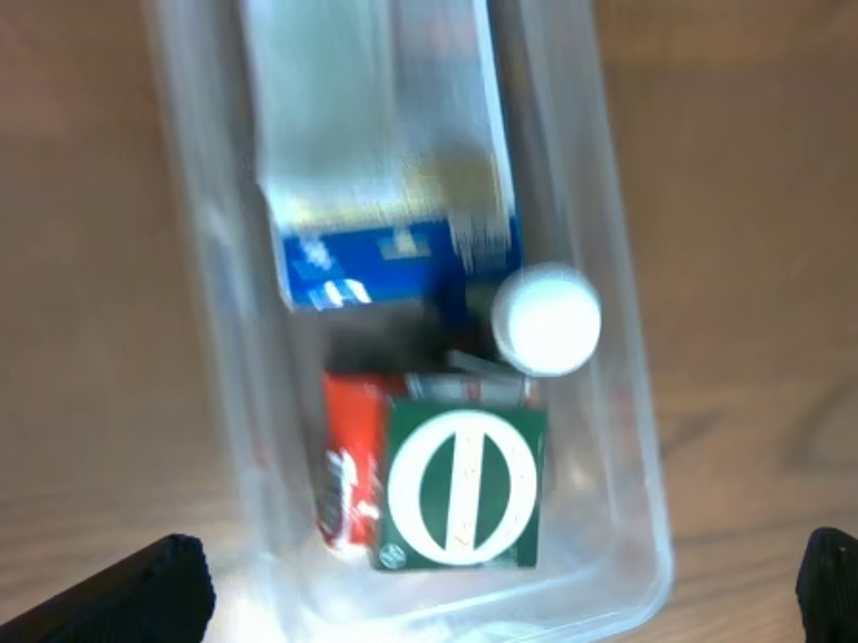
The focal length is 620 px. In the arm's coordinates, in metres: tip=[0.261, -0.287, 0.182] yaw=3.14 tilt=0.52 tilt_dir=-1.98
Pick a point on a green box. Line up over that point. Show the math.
Green box: at (466, 450)
Going straight down, the gripper lands at: (405, 444)
Offset right in the picture: about 0.022 m
Offset up in the picture: about -0.003 m
Picture right, in the arm's axes = (cos(yaw), sin(yaw)) = (cos(3.14), sin(3.14)) = (-1.000, 0.002)
Picture up, in the arm's axes = (-sin(yaw), cos(yaw)) = (-0.002, -1.000)
Move = offset right * picture right + offset up * picture up = 0.022 * (-1.000, 0.002) + (-0.003) * (-0.002, -1.000) = (-0.022, 0.003) m
New position = tip + move = (0.261, -0.287) + (-0.022, 0.003) = (0.239, -0.284) m
Distance to move = sqrt((-0.022)^2 + 0.003^2) = 0.022 m
Lined up before moving (within 0.02 m)? 0.022 >= 0.02, so no
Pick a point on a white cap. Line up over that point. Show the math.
White cap: at (546, 305)
Going straight down, the gripper lands at: (405, 444)
Offset right in the picture: about 0.037 m
Offset up in the picture: about 0.047 m
Picture right, in the arm's axes = (cos(yaw), sin(yaw)) = (cos(3.14), sin(3.14)) = (-1.000, 0.002)
Picture up, in the arm's axes = (-sin(yaw), cos(yaw)) = (-0.002, -1.000)
Move = offset right * picture right + offset up * picture up = 0.037 * (-1.000, 0.002) + 0.047 * (-0.002, -1.000) = (-0.037, -0.047) m
New position = tip + move = (0.261, -0.287) + (-0.037, -0.047) = (0.224, -0.334) m
Distance to move = sqrt((-0.037)^2 + (-0.047)^2) = 0.060 m
Lined up before moving (within 0.02 m)? 0.060 >= 0.02, so no
